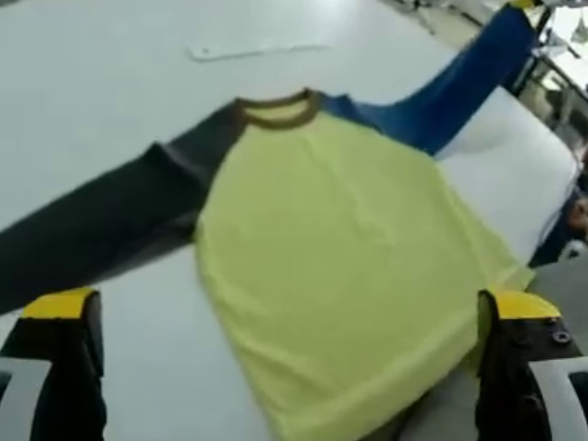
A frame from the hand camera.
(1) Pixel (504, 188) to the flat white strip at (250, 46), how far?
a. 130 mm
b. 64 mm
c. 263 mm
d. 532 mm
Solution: d.
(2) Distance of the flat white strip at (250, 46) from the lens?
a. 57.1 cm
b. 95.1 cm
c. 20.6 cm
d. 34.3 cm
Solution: a.
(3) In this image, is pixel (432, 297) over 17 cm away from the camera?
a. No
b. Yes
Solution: b.
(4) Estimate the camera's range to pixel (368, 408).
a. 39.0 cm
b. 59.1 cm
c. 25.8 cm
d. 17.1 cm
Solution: c.
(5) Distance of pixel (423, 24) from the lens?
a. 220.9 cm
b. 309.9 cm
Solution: b.
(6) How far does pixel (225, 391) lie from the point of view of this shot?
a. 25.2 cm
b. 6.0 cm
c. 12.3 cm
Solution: a.
